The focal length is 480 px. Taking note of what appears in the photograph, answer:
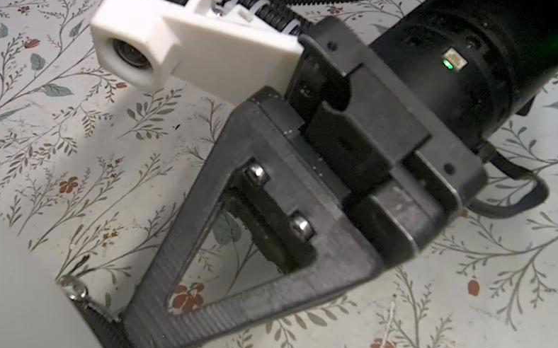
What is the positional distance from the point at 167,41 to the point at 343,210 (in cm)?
8.7

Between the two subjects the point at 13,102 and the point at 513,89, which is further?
the point at 13,102

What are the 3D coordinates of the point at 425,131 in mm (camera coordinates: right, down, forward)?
(39, -11, 143)

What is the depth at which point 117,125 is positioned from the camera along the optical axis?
0.36 m

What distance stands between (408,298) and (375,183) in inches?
5.44

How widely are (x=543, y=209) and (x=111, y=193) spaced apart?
265mm

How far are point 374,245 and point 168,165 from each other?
0.702 ft

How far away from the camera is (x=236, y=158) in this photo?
155mm

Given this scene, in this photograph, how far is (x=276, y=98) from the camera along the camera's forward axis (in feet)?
0.52

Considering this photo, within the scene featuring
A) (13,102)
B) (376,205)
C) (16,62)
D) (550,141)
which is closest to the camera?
(376,205)

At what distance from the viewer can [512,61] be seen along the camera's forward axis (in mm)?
190

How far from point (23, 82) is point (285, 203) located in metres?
0.35

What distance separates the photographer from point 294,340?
0.25 m

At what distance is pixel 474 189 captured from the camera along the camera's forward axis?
14.3cm

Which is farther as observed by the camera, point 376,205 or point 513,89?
point 513,89

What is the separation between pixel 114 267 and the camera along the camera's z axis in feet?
0.92

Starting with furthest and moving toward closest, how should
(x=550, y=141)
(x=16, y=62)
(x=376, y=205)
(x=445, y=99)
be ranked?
(x=16, y=62), (x=550, y=141), (x=445, y=99), (x=376, y=205)

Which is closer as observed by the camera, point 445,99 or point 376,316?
point 445,99

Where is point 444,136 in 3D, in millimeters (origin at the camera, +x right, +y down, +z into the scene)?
(45, -10, 144)

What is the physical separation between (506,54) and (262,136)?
9.7 centimetres

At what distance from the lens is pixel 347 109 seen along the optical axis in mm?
144

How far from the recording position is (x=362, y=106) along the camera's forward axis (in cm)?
14.4

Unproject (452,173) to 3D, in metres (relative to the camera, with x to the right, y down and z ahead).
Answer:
(0.046, 0.000, 0.142)
